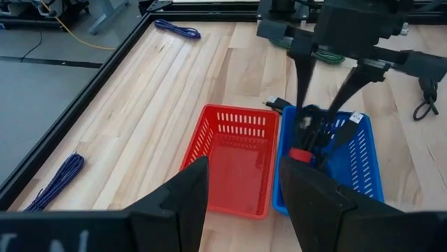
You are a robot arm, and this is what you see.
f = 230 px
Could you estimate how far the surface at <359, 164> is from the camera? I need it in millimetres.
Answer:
It's about 294 millimetres away.
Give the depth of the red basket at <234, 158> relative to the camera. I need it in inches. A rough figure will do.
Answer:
Somewhere near 14 inches.
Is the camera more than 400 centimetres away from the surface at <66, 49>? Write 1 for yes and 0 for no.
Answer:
0
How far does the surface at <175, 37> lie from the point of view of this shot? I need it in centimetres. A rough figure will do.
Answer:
Approximately 58 centimetres.
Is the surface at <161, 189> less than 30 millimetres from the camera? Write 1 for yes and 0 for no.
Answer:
0
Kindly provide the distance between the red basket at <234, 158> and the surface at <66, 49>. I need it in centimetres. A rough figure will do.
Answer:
It comes to 271 centimetres.
